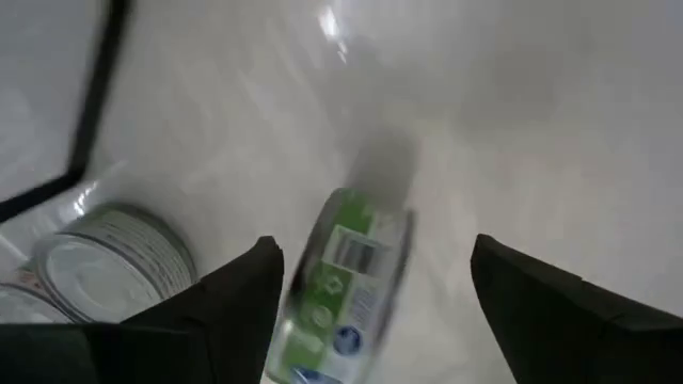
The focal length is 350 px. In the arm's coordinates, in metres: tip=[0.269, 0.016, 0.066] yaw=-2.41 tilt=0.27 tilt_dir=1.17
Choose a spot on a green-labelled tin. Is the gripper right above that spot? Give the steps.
Green-labelled tin: at (342, 288)
Going straight down, the gripper lands at: (377, 255)
Offset right in the image ≈ -0.008 m
Offset up in the image ≈ -0.003 m
Image right, in the arm's axes = (cos(yaw), sin(yaw)) = (cos(-2.41), sin(-2.41)) = (-0.744, -0.668)
Image up, in the arm's axes = (-sin(yaw), cos(yaw)) = (0.668, -0.744)
Move = offset right · image right + offset up · image up = -0.008 · (-0.744, -0.668) + (-0.003) · (0.668, -0.744) = (0.004, 0.008) m
Goal = tip + move = (0.269, 0.016) + (0.004, 0.008) = (0.273, 0.024) m
Distance to move = √(0.004² + 0.008²) = 0.009 m
Lined up (within 0.02 m)? 0.009 < 0.02, so yes
